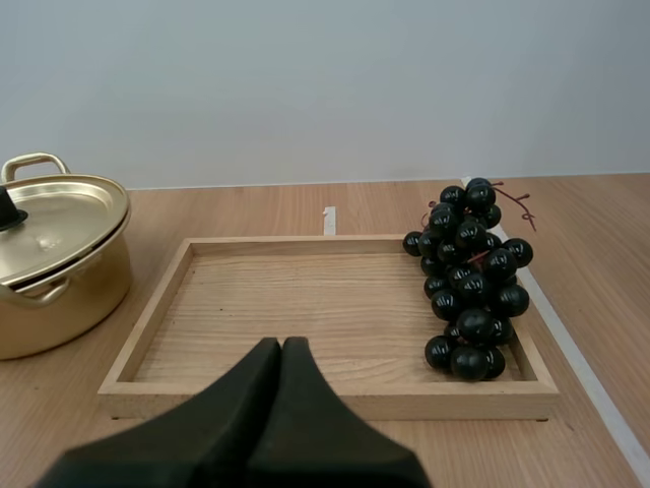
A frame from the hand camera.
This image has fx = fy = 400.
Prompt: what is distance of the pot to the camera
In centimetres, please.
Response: 24.8 cm

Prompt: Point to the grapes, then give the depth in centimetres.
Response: (469, 280), 25.1 cm

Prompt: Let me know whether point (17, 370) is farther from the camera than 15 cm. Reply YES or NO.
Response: YES

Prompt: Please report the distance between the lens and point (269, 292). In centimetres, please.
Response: 31.6 cm

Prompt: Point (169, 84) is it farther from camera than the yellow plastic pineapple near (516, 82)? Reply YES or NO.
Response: can't see any yellow plastic pineapple

